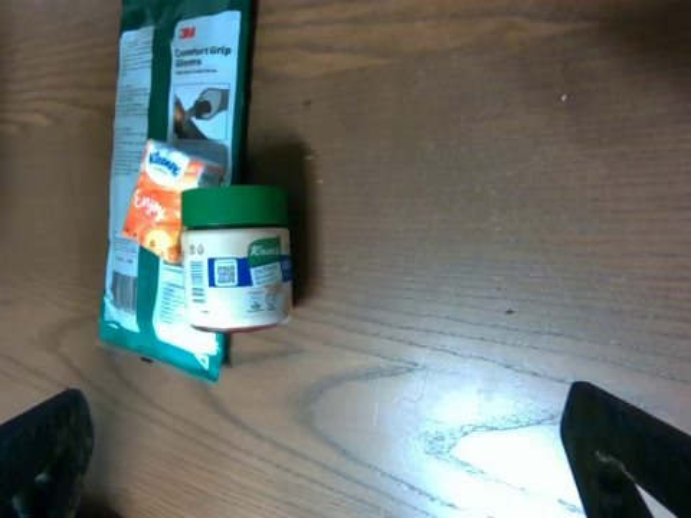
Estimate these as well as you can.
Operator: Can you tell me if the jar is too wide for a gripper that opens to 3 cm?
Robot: yes
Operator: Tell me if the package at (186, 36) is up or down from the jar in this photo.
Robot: up
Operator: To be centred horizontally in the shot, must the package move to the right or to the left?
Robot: right
